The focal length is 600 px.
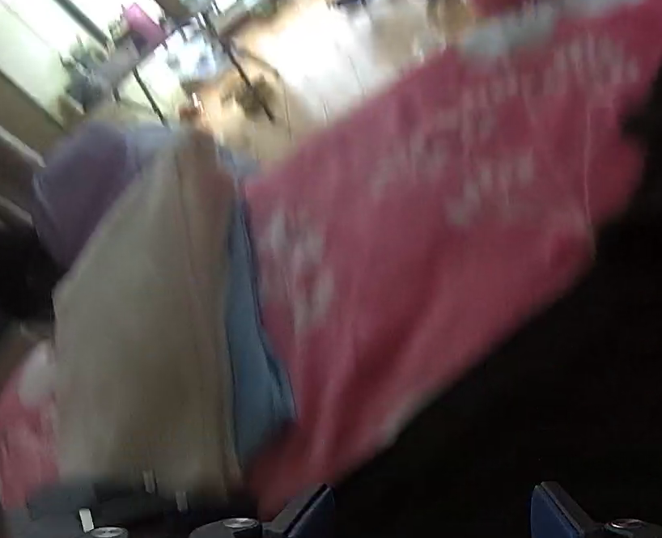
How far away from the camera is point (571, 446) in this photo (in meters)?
0.256

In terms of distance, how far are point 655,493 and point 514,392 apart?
0.092 m

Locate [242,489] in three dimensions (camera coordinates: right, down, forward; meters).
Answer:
(-0.059, 0.135, 0.359)

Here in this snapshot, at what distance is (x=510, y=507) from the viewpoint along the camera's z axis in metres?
0.258

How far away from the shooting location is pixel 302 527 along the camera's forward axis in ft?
0.326

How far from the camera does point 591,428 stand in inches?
10.05

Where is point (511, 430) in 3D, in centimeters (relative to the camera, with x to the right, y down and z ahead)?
(8.9, 8.0, 28.2)

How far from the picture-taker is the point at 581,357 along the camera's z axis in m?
0.279

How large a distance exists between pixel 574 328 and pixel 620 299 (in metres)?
0.029

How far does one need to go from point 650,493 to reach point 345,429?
0.186 meters

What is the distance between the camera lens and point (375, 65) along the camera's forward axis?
2056mm

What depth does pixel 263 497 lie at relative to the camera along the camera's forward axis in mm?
354

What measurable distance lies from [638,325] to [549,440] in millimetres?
73

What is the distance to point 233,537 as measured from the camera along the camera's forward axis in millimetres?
90

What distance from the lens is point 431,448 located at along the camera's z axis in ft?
0.993

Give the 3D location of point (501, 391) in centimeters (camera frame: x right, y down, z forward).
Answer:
(8.7, 6.2, 29.6)

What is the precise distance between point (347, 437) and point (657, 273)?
0.200 meters

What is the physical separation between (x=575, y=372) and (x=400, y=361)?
0.116 m
